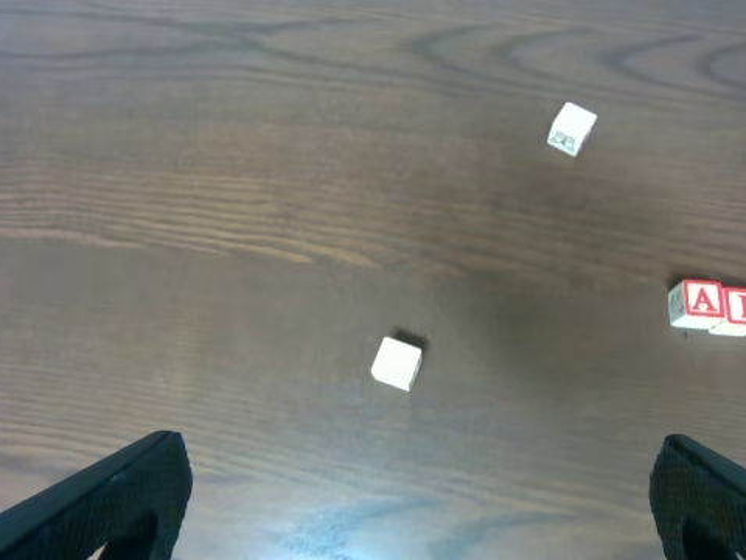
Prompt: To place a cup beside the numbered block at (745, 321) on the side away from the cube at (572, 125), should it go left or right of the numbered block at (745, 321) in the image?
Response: right

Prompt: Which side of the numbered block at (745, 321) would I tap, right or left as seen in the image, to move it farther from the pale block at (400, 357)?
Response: left

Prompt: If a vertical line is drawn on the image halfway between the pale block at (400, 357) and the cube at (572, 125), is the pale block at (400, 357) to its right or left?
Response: left

